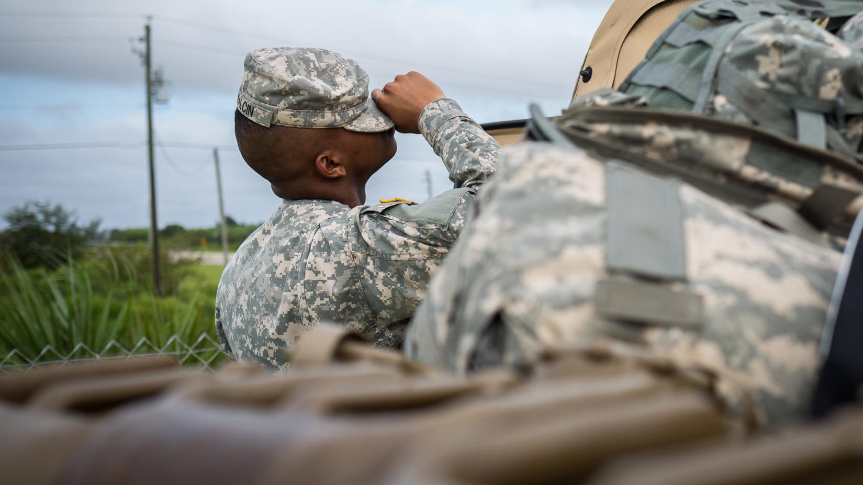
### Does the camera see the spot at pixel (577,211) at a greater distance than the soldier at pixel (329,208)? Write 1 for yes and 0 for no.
0

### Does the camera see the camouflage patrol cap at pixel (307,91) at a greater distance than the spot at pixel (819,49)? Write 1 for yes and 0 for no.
1

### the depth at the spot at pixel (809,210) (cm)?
120.0

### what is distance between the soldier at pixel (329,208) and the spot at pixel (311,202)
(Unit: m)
0.041

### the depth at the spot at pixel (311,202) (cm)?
192.5

